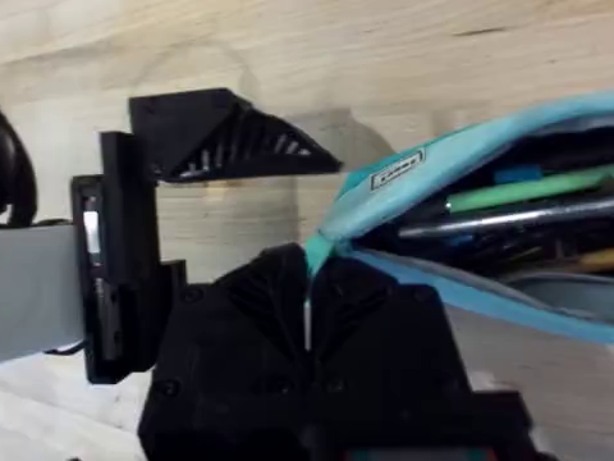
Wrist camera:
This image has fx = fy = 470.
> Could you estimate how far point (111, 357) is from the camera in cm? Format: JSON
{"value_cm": 22.6}
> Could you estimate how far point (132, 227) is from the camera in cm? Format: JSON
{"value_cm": 22.3}
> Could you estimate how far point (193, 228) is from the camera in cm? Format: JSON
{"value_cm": 39.1}
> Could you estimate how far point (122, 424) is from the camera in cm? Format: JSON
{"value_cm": 44.5}
